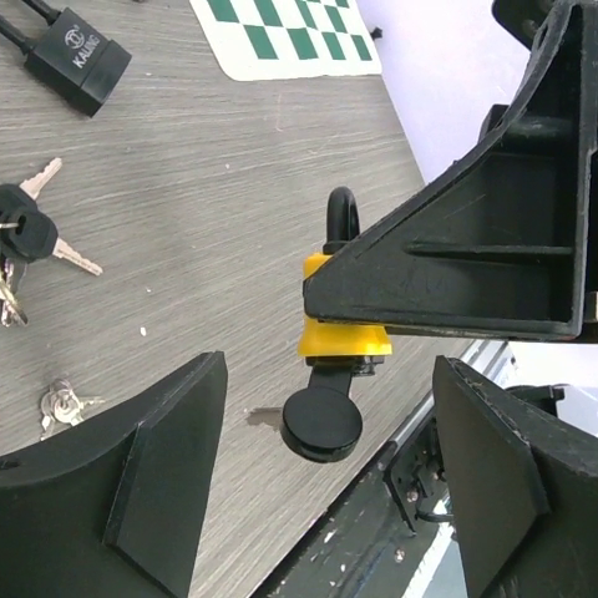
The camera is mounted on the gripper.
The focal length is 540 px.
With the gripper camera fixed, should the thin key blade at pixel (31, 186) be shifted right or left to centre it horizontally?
right
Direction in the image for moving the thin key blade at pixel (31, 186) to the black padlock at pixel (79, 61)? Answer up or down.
up
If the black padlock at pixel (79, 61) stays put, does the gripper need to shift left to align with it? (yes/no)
yes
